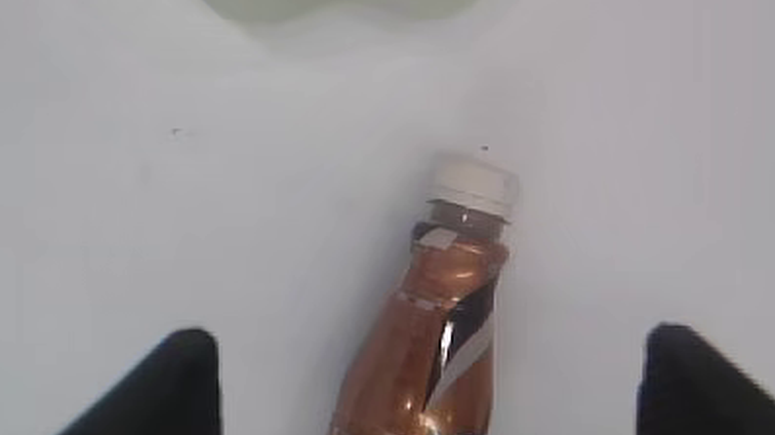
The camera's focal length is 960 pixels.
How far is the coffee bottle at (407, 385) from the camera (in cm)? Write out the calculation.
True size ≈ 5.4 cm
Endpoints: (348, 369), (491, 409)
Size in the image = √((491 - 348)² + (409 - 369)²) = 148 px
Depth = focal length · true size / size in the image = 960 · 5.4 / 148 = 35.0 cm
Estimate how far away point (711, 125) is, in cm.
40.1
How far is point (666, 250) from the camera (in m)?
0.40
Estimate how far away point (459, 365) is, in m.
0.34
